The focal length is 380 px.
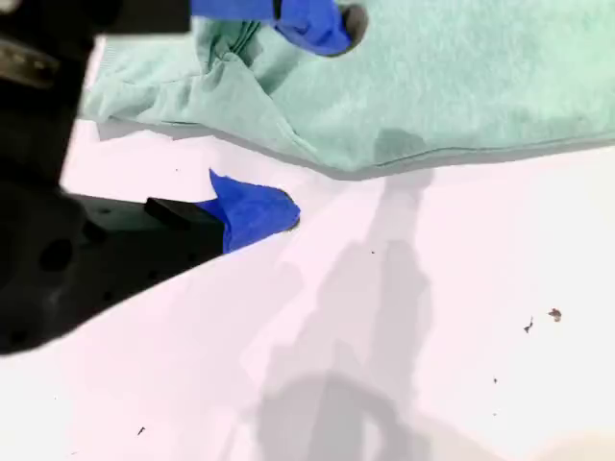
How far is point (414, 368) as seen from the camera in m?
0.11

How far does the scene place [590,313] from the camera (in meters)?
0.09

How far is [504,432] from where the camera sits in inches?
3.79

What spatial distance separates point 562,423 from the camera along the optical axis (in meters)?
0.09

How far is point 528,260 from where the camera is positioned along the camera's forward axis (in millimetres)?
105

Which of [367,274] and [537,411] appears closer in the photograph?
[537,411]

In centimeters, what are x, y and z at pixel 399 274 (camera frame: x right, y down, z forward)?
(3.0, 1.3, 12.6)

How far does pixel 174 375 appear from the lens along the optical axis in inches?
7.00

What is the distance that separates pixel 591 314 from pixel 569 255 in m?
0.02

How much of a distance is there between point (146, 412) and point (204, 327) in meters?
0.05

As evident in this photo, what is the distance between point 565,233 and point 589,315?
0.86 inches

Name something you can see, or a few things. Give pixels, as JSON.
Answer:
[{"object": "tshirt", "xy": [461, 78]}]

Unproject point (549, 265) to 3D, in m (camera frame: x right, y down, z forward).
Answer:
(0.065, 0.008, 0.102)

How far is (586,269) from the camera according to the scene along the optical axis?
96 millimetres

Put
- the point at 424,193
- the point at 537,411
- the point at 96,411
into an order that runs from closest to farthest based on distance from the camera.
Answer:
the point at 537,411 → the point at 424,193 → the point at 96,411

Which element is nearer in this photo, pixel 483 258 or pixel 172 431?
pixel 483 258

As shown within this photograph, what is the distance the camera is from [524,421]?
9.4 centimetres

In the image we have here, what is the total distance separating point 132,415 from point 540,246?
193 millimetres
